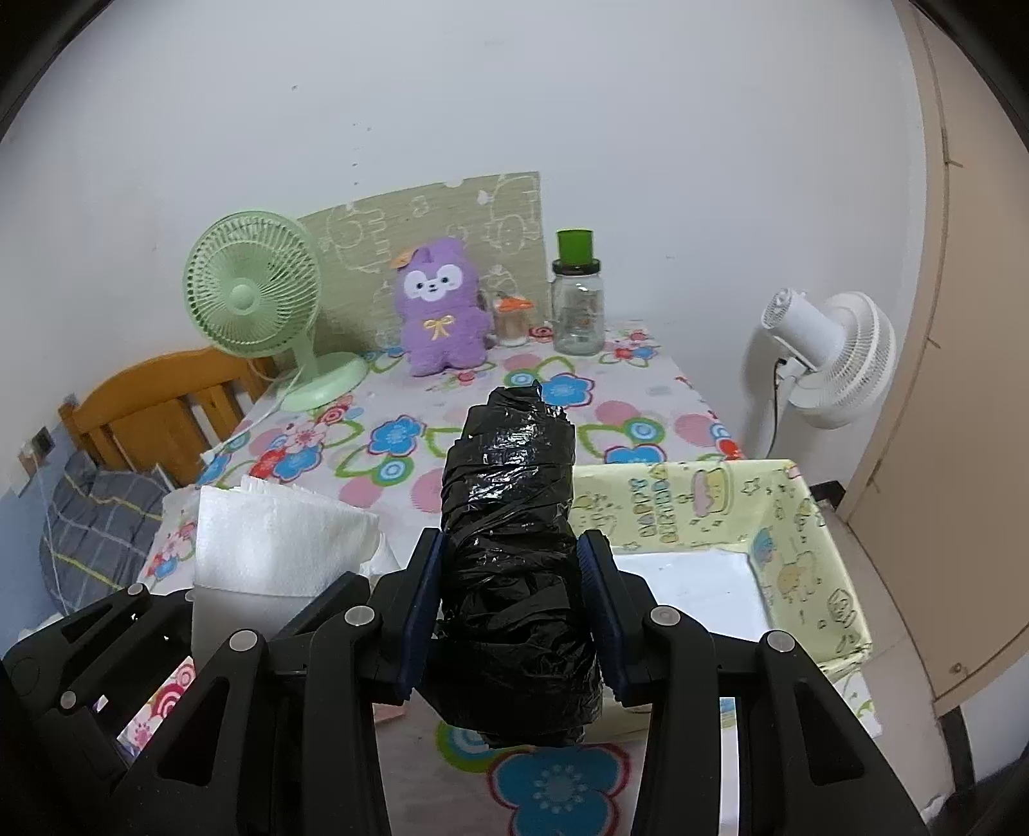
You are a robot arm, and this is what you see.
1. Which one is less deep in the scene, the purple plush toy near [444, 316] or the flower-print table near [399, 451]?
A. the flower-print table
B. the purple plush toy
A
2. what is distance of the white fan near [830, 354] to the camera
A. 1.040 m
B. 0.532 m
B
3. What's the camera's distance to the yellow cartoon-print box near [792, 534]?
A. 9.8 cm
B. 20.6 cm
B
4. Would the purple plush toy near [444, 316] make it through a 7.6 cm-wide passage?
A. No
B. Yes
A
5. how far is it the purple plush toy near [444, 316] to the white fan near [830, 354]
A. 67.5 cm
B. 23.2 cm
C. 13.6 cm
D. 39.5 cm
A
